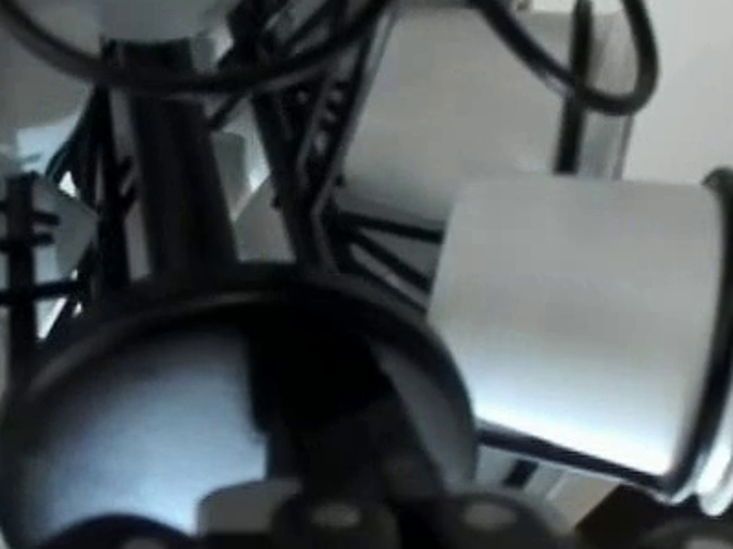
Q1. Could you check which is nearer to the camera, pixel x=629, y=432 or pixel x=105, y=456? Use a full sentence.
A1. Between pixel x=105, y=456 and pixel x=629, y=432, the nearer to the camera turns out to be pixel x=105, y=456.

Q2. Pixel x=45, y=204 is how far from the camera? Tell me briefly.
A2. The range from the camera to pixel x=45, y=204 is 19.8 cm.

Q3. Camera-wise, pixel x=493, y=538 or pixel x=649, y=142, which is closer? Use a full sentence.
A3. Of pixel x=493, y=538 and pixel x=649, y=142, the lower depth value goes to pixel x=493, y=538.

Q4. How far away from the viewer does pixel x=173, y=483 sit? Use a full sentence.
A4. From the look of it, pixel x=173, y=483 is 17.3 cm from the camera.

